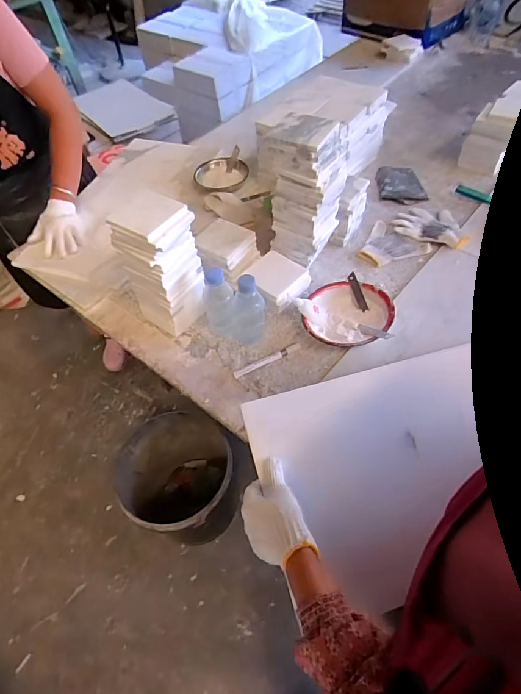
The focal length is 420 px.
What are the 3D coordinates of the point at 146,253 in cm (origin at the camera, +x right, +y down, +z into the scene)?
(-19.7, -16.1, 71.4)

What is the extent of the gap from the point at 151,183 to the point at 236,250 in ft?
1.665

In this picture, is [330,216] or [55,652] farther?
[55,652]

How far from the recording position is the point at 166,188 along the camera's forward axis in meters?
1.220

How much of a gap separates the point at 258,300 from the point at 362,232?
431 mm

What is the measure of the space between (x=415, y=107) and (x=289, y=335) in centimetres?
107.6

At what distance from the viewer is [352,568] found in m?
0.549

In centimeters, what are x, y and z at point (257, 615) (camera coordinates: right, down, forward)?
(-0.9, 83.6, 129.1)

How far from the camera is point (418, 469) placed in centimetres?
60.7

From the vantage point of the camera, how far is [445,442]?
0.612 metres

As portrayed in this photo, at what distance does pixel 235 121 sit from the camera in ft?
4.488

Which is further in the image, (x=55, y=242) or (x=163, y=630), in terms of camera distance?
(x=163, y=630)

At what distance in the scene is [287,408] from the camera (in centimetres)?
61.6

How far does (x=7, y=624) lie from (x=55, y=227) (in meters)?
1.238

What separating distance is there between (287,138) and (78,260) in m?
0.591

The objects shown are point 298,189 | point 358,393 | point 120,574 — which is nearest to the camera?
point 358,393

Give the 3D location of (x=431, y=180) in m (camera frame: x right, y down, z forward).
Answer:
(0.472, -0.460, 1.145)

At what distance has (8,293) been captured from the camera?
2169 millimetres

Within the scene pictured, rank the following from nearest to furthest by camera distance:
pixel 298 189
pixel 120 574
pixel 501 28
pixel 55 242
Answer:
pixel 298 189 → pixel 55 242 → pixel 120 574 → pixel 501 28

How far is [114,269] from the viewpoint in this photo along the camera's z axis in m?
1.011

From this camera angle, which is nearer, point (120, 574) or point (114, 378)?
point (120, 574)

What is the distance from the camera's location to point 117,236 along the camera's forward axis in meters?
0.720

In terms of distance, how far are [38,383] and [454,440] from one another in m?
1.871
